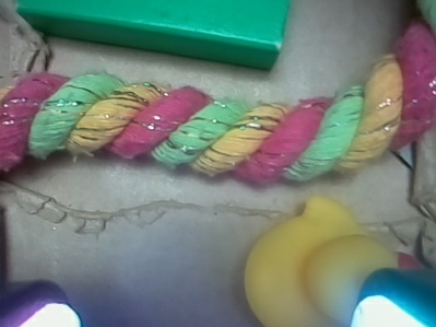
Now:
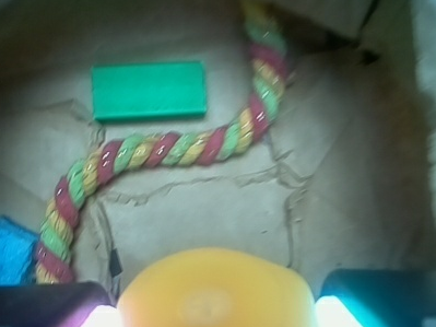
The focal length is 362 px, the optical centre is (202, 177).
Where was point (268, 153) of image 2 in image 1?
[403, 186]
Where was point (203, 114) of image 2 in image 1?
[275, 60]
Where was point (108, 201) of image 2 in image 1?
[19, 210]
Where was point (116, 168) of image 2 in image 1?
[36, 142]
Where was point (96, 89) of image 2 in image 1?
out of view
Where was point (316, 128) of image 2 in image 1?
out of view
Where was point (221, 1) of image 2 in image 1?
out of view
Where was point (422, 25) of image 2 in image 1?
out of view
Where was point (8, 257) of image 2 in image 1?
out of view
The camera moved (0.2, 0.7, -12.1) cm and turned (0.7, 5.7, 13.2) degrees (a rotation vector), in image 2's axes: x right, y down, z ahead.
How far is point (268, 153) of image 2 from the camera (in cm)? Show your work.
In image 1: (403, 186)
Lens distortion: small
Corrected for the turn = (403, 186) rotated by (-0.7, -5.7, -13.2) degrees = (356, 150)
Parallax in x = 356 − 268 = 88 px
Pixels from centre = 356 − 202 = 154 px
Depth = (focal length × move right − pixels from centre × move ahead) / parallax = (362 × 0.2 − 154 × (-12.1)) / 88 = (72.4 − (-1863.4)) / 88 = 1935.8 / 88 = 22.0 cm
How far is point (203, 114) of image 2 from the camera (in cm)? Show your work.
In image 1: (275, 60)
Lens distortion: small
Corrected for the turn = (275, 60) rotated by (-0.7, -5.7, -13.2) degrees = (211, 57)
Parallax in y = 57 − 114 = -57 px
Pixels from centre = 57 − 177 = -120 px
Depth = (focal length × move down − pixels from centre × move ahead) / parallax = (362 × 0.7 − (-120) × (-12.1)) / (-57) = (253.4 − 1452) / (-57) = -1198.6 / (-57) = 21.0 cm
